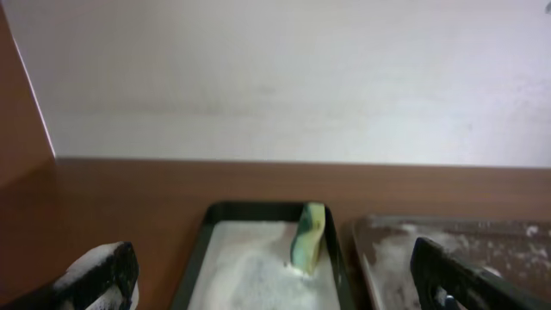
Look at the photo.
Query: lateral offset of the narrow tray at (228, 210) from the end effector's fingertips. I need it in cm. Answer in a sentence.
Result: Centering the tool tip on the narrow tray at (228, 210) calls for a sideways translation of 8 centimetres to the left.
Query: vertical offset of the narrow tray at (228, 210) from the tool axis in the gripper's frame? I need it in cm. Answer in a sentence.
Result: The up/down move of the end effector in its own frame that lines it up with the narrow tray at (228, 210) is 20 centimetres down.
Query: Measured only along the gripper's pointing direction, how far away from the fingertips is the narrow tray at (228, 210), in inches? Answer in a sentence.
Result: The approach-axis offset between the TCP and the narrow tray at (228, 210) is 11 inches.
